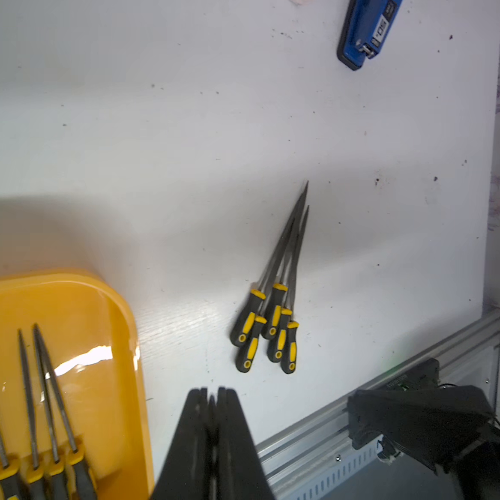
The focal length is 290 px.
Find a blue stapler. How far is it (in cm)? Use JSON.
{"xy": [372, 13], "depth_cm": 30.3}
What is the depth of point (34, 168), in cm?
22.8
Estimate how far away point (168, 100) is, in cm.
26.2
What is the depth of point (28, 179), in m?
0.228
